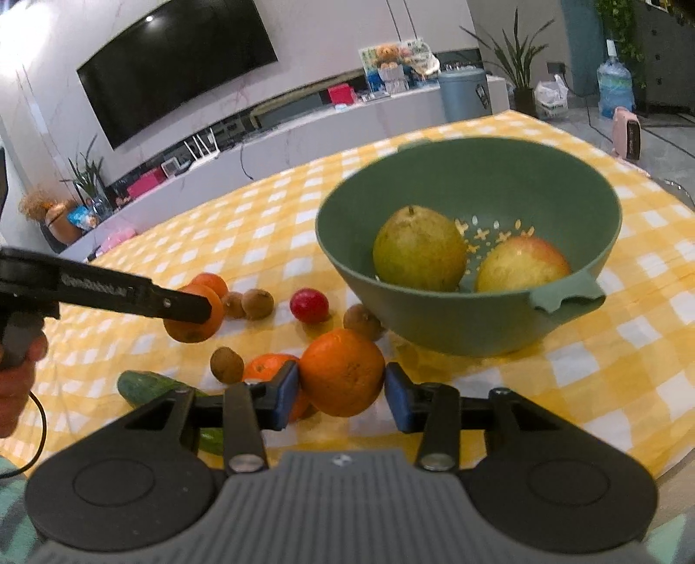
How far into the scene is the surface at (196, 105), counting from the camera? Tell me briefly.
In camera coordinates, the surface at (196, 105) has a depth of 162 cm.
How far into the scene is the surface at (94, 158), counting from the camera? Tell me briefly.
In camera coordinates, the surface at (94, 158) has a depth of 170 cm.
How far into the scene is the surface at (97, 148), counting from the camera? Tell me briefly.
In camera coordinates, the surface at (97, 148) has a depth of 165 cm.
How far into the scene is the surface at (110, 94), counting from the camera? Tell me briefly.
In camera coordinates, the surface at (110, 94) has a depth of 137 cm.
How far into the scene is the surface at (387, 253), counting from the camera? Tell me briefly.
In camera coordinates, the surface at (387, 253) has a depth of 20 cm.
